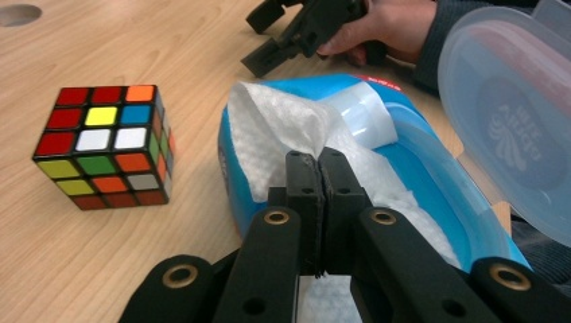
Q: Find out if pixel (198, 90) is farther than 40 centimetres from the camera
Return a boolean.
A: false
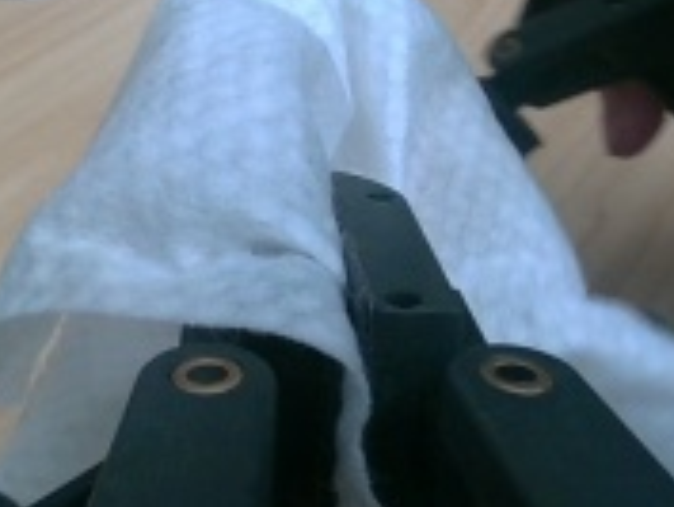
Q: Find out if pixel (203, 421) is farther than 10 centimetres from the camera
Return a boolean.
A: false
